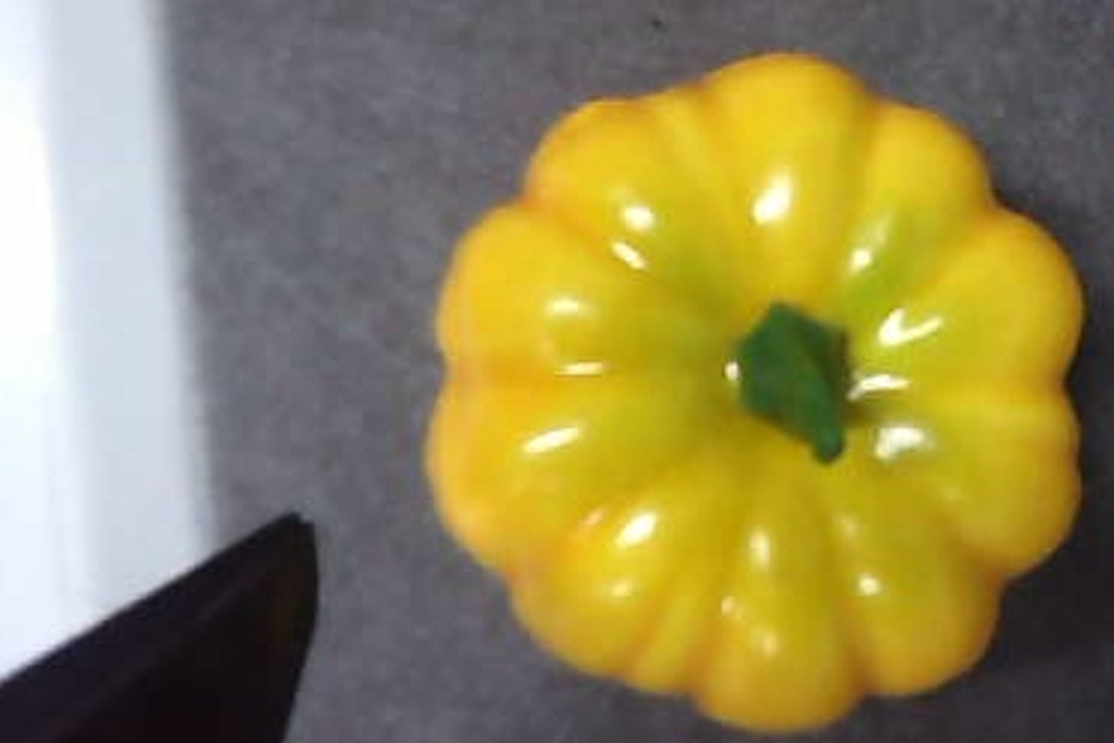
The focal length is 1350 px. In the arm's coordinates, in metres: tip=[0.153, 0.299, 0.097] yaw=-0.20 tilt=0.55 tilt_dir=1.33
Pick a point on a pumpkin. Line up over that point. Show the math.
Pumpkin: pixel (759, 387)
Going straight down, the gripper lands at: (747, 543)
Gap right in the picture ≈ 0.001 m
Gap up in the picture ≈ 0.016 m
Picture right, in the arm's axes = (cos(yaw), sin(yaw)) = (cos(-0.20), sin(-0.20)) = (0.980, -0.199)
Picture up, in the arm's axes = (-sin(yaw), cos(yaw)) = (0.199, 0.980)
Move = gap right * picture right + gap up * picture up = 0.001 * (0.980, -0.199) + 0.016 * (0.199, 0.980) = (0.004, 0.015) m
Target = tip + move = (0.153, 0.299) + (0.004, 0.015) = (0.157, 0.314) m
Length of the move = sqrt(0.004^2 + 0.015^2) = 0.016 m
Already lined up (within 0.02 m)? 0.016 < 0.02, so yes
